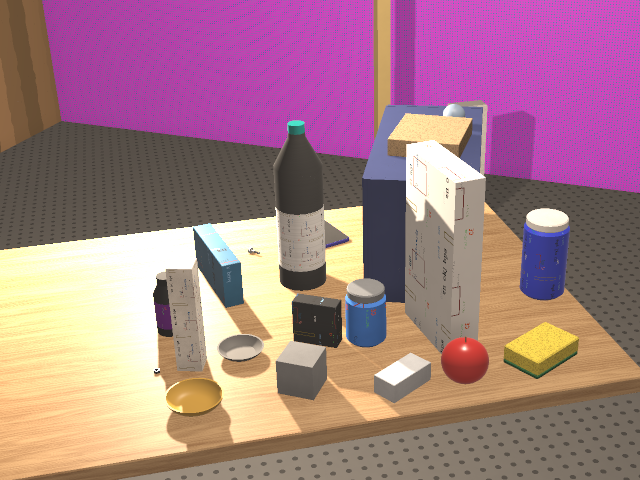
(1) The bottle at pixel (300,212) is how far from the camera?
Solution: 1.7 metres
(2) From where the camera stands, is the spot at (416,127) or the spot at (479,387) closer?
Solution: the spot at (479,387)
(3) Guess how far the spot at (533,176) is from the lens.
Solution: 4.2 metres
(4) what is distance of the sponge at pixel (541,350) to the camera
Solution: 1.5 metres
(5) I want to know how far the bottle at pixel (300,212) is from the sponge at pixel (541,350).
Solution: 0.5 metres
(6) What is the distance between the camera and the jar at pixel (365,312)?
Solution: 1.5 metres
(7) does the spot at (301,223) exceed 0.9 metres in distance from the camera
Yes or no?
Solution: yes
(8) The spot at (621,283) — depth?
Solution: 3.4 metres
